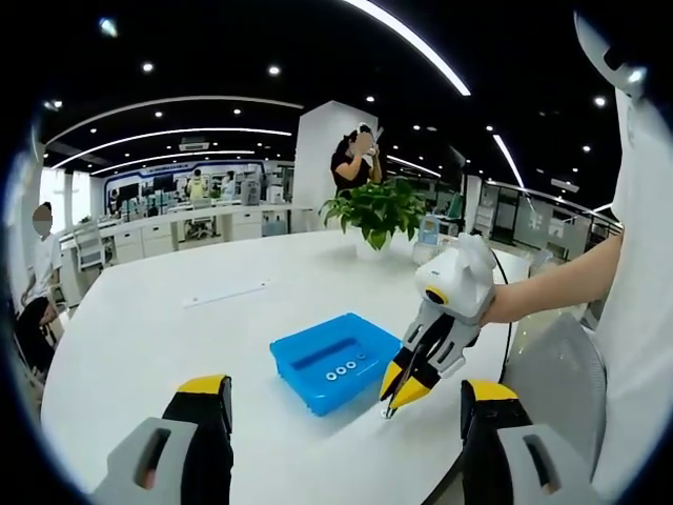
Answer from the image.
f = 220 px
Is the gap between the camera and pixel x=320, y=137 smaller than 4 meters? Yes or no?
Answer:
Yes.
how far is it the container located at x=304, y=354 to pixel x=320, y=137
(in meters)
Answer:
About 3.15 meters.
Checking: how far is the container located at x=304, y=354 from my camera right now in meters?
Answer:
About 0.33 meters.
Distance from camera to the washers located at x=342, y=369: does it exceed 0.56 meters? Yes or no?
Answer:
No.
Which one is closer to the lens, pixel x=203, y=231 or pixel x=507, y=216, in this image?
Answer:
Pixel x=203, y=231.
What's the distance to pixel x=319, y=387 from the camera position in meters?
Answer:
About 0.28 meters.
